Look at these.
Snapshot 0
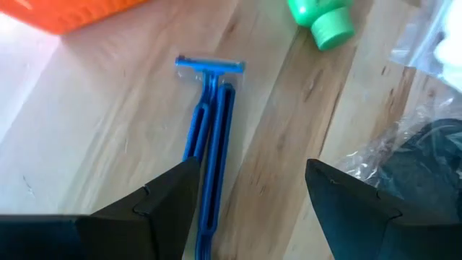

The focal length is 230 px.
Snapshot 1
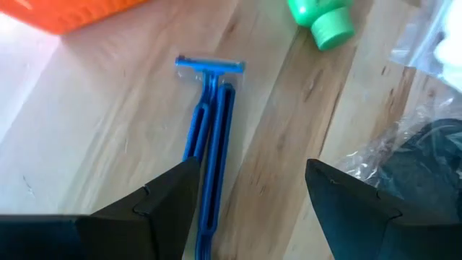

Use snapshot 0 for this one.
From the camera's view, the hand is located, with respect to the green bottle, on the left.
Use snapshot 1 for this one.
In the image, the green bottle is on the right.
